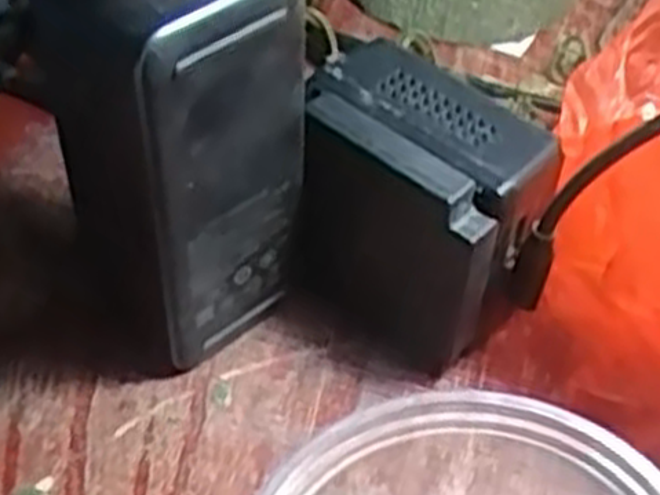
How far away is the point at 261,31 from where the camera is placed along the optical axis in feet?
0.93

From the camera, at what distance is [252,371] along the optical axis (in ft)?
1.18

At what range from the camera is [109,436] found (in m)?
0.34

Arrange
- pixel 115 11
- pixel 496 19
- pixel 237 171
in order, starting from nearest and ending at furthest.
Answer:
pixel 115 11 → pixel 237 171 → pixel 496 19

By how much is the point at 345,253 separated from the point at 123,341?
0.08 m

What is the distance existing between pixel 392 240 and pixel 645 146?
8.1 centimetres

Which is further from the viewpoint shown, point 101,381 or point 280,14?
point 101,381

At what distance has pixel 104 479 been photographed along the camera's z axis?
13.12 inches

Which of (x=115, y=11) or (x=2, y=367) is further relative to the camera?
(x=2, y=367)

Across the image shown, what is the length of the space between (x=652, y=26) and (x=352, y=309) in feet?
0.52

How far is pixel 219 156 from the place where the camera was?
30.2cm

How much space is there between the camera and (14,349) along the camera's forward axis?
36.9cm

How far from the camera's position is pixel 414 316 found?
1.123 ft

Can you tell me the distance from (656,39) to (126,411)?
234mm

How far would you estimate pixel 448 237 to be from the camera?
1.037ft

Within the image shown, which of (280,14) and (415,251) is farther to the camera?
(415,251)

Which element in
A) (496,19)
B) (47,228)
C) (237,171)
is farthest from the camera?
(496,19)

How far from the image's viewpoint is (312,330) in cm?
36.8

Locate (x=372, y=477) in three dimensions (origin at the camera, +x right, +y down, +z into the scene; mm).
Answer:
(13, 70, 331)

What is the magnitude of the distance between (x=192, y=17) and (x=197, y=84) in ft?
0.06

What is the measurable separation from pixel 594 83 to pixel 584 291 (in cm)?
7.7

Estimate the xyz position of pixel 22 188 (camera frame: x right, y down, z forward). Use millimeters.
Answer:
(-111, -21, 413)

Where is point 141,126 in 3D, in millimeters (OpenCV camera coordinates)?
(-46, -30, 281)
